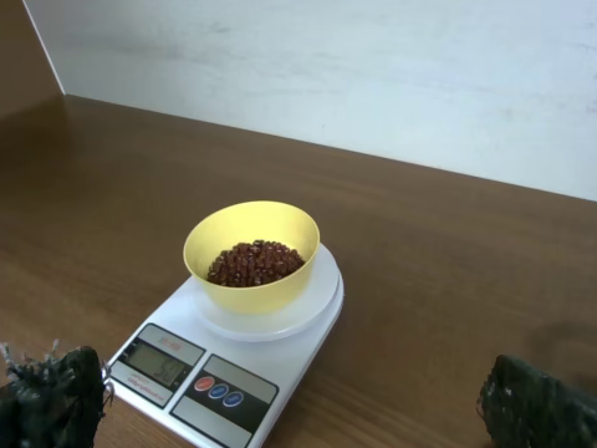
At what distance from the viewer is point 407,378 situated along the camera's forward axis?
0.34m

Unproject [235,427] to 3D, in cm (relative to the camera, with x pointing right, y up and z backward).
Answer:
(-4.6, -14.8, -29.4)

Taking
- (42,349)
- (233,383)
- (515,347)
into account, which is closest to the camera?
(233,383)

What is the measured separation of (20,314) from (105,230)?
0.14 metres

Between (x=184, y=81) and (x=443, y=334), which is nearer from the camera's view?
(x=443, y=334)

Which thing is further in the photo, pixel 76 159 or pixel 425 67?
pixel 76 159

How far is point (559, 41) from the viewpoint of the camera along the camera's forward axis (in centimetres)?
44.8

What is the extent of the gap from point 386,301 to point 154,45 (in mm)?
645

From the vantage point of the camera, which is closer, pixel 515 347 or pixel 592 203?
pixel 515 347

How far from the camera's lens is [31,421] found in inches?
2.80

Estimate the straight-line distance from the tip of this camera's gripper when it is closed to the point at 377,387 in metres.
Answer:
0.27

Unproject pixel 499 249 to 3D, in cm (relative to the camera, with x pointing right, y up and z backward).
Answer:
(22.7, -2.9, -45.4)

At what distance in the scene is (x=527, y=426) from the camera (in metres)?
0.08

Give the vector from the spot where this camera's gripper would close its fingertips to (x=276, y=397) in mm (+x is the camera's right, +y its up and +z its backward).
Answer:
(-16, -97, -212)

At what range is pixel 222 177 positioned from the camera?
2.019 ft

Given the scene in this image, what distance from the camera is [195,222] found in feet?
1.73

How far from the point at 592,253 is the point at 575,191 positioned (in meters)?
0.12

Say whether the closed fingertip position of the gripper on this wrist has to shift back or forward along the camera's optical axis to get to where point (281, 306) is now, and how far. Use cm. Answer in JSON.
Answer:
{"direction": "forward", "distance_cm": 25.3}

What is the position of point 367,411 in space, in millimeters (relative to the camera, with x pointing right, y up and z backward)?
(54, -147, -315)

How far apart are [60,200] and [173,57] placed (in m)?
0.34

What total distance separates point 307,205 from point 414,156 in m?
0.19

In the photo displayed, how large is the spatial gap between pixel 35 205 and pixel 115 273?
0.23 meters

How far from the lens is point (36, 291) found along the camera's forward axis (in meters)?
0.44

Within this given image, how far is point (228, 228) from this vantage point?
1.317 feet

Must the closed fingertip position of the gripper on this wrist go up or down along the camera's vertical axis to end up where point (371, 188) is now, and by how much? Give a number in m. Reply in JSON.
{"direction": "up", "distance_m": 0.085}

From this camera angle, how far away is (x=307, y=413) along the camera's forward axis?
1.038ft

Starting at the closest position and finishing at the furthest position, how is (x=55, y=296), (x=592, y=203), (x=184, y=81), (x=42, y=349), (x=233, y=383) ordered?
1. (x=233, y=383)
2. (x=42, y=349)
3. (x=55, y=296)
4. (x=592, y=203)
5. (x=184, y=81)
